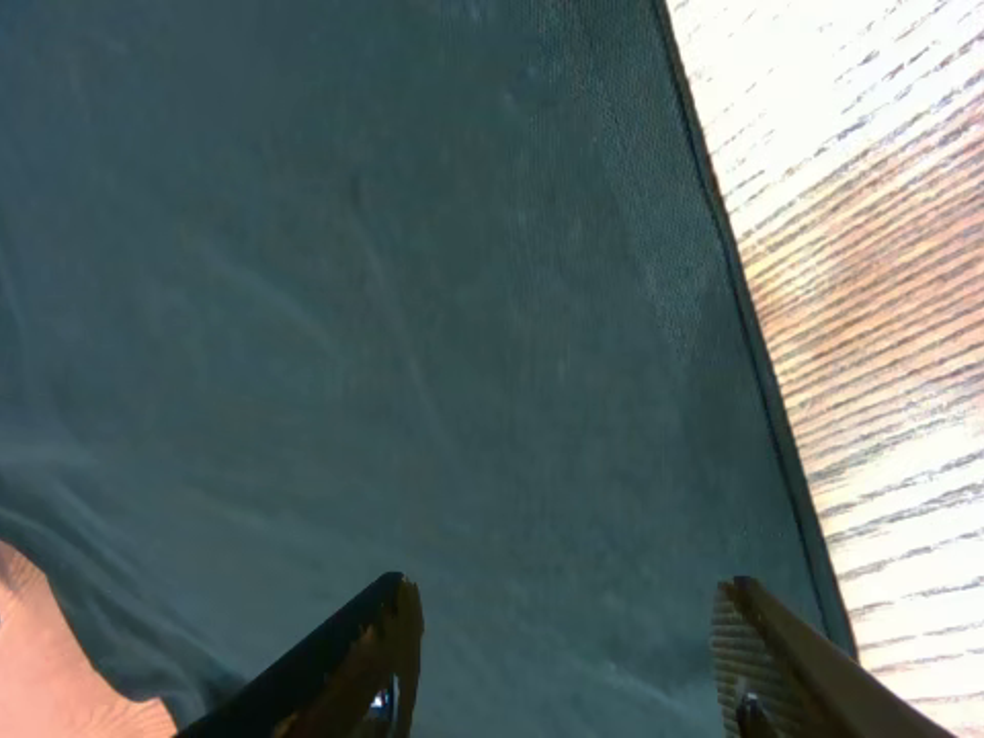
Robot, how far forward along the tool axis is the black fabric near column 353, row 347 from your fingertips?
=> The black fabric near column 353, row 347 is 13.4 centimeters ahead.
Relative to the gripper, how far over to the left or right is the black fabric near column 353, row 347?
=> Roughly 7.2 centimeters to the left.
